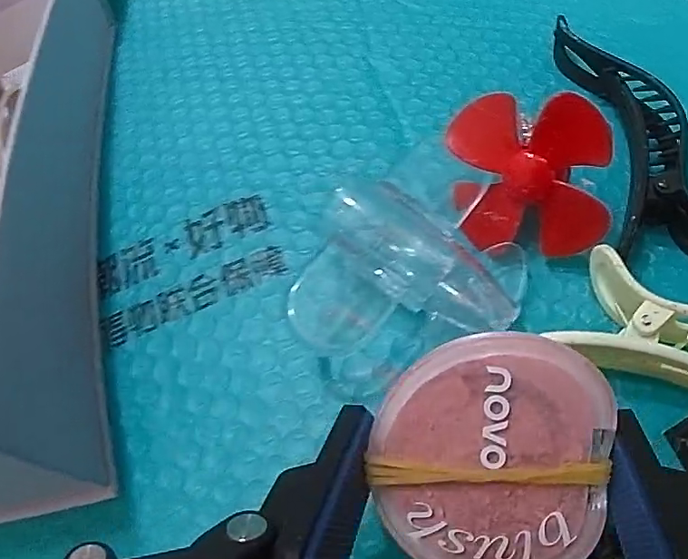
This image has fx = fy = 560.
Query: How far off is the surface at (352, 506) from whoever took this picture? (in centimeters)
Result: 9.9 centimetres from the camera.
Query: Camera-to-surface at (340, 481) range? (in centimeters)
Result: 9.5 centimetres from the camera.
Query: What's the range from the camera to the surface at (309, 356)? (in centimeters)
Result: I'd say 15.7 centimetres.
Query: So how far away from us is the surface at (295, 338) in this picture? (in centimeters)
Result: I'd estimate 16.0 centimetres.
Query: How far into the scene is the surface at (459, 314), counting from the camera? (in centimeters)
Result: I'd say 14.6 centimetres.
Query: depth from camera for the surface at (63, 278)
(in centimeters)
Result: Around 15.6 centimetres.
Query: How much is the distance from the surface at (459, 314) to the surface at (340, 481)? (in centimeters)
Result: 6.6 centimetres
Query: Please tell me the depth of the surface at (247, 438) as seen from the camera. (in centimeters)
Result: It's 14.8 centimetres away.
